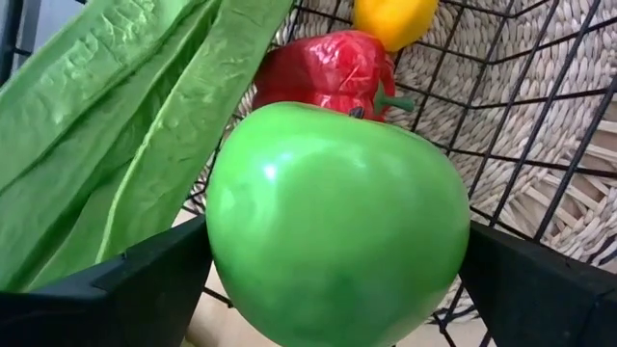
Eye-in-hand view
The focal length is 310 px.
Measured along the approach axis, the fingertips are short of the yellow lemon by 9.0 cm.
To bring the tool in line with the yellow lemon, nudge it right.
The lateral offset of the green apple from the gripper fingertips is 0.4 cm to the left.
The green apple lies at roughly 7.4 cm from the camera.
